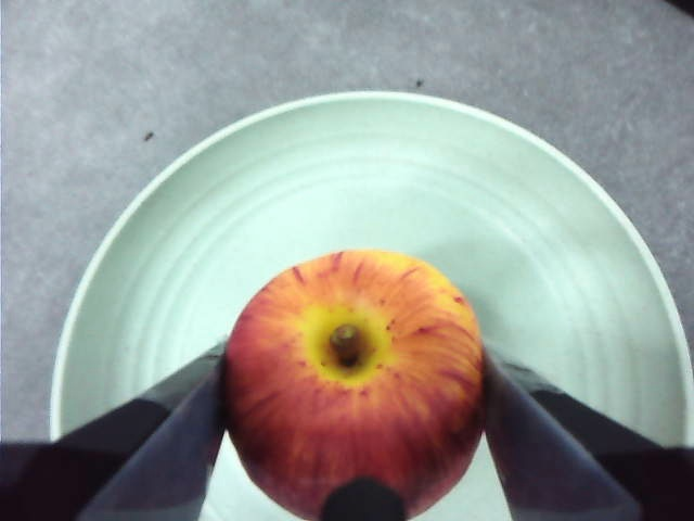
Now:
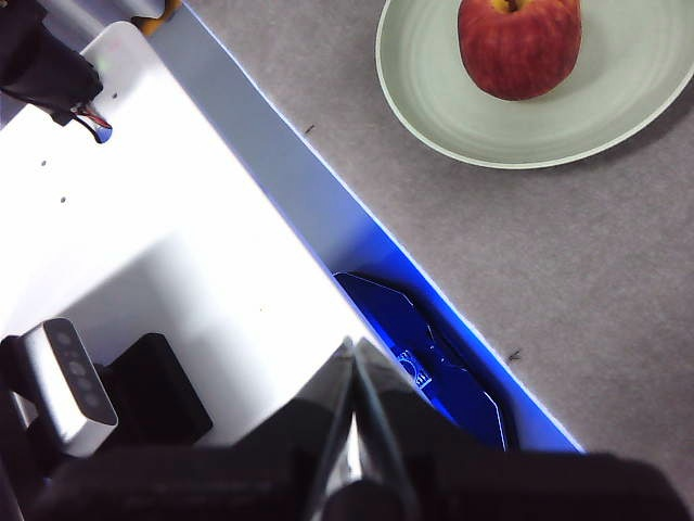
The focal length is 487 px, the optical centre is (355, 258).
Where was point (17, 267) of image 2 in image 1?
out of view
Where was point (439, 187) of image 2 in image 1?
out of view
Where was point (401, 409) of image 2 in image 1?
on the gripper
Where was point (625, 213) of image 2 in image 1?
out of view
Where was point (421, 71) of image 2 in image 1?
hidden
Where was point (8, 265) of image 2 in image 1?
out of view
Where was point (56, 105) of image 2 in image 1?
out of view
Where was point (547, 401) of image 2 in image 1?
out of view
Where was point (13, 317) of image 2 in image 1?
out of view
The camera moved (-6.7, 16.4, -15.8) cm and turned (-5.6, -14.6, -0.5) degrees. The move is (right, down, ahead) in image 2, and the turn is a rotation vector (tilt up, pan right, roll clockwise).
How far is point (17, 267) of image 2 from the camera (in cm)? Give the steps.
Match in image 1: out of view, so can't triangulate
Depth by eye ≈ 43.8 cm
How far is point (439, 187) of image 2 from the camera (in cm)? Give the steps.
Match in image 1: out of view, so can't triangulate
Depth by eye ≈ 32.7 cm
